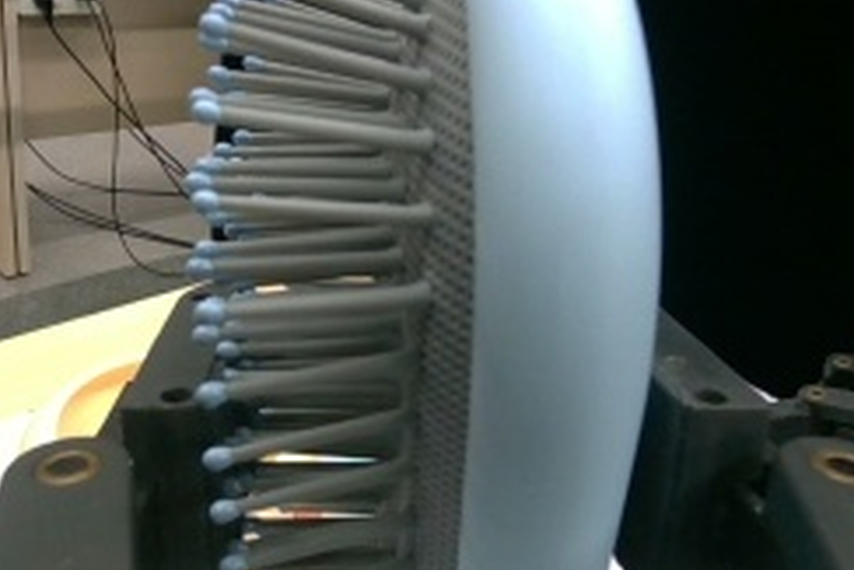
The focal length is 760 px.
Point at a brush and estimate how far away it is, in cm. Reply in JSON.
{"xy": [421, 187], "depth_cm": 7.9}
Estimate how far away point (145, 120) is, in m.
1.81
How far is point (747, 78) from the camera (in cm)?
104.6
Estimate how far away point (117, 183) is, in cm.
227.4
